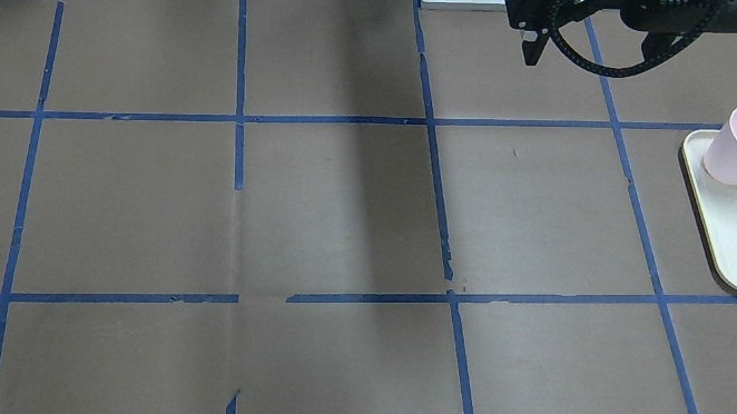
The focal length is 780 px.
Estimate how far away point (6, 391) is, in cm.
79.6
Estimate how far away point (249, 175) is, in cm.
93.2
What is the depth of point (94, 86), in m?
0.987
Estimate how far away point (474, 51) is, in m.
1.041
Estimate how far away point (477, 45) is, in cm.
104.4
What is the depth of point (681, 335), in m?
0.854
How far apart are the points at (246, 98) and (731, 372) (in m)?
0.636
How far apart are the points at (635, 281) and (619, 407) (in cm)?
15.0
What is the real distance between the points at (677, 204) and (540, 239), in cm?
18.4
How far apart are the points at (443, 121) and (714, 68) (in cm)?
39.1
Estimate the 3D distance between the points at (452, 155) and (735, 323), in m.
0.366
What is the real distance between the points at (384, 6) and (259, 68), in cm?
20.8
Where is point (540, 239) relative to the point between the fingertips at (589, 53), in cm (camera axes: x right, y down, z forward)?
6.3, 16.3, 32.1
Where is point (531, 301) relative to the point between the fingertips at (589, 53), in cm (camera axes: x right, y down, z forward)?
4.2, 22.9, 28.5
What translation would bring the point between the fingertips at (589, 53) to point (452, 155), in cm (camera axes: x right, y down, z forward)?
-2.9, 6.3, 37.3
